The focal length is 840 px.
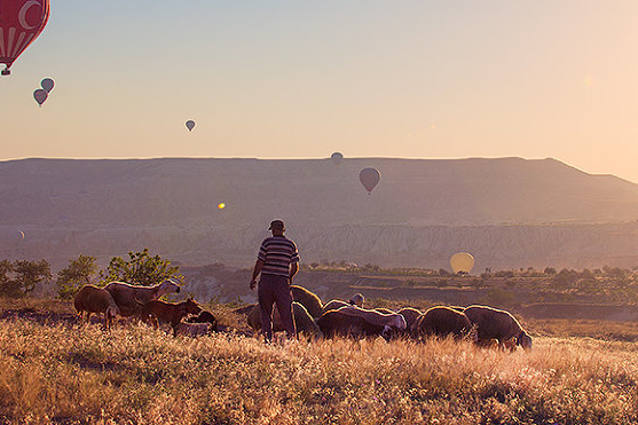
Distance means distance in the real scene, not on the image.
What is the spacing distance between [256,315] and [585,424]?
1060 centimetres

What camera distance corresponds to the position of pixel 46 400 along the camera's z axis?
317 inches

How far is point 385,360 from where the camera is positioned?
1100cm

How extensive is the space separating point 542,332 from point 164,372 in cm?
2411

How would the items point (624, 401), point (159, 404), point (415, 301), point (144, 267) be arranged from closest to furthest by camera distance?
point (159, 404) → point (624, 401) → point (144, 267) → point (415, 301)

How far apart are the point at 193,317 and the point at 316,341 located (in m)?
3.67

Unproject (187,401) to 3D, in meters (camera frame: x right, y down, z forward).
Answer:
(-1.22, 1.76, 8.06)

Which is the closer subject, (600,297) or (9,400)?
(9,400)

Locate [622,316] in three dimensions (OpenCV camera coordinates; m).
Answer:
(14.74, 5.06, 40.63)

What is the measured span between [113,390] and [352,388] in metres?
2.49

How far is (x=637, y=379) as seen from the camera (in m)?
10.9

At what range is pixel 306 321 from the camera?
1712 cm

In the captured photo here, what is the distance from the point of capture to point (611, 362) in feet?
40.7

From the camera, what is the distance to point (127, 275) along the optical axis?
87.7ft

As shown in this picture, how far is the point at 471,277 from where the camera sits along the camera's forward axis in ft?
198

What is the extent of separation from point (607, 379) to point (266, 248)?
6.19 m

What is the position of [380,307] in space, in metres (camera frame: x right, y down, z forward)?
(2.29, 3.47, 31.00)

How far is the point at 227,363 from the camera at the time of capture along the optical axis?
1056 cm

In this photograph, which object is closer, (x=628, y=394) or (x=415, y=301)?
(x=628, y=394)

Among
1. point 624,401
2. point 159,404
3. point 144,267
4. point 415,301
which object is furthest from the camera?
point 415,301

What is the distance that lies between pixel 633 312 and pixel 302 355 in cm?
3375

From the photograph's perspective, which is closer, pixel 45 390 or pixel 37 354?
pixel 45 390

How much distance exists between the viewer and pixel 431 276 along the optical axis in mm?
63071
